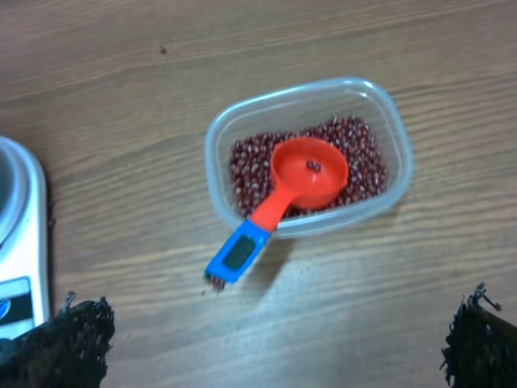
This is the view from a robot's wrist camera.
* **L/R offset to the red scoop near (x=307, y=176):** 0.7 in right
* **tool tip to the red scoop near (x=307, y=176) along axis:** 8.6 in
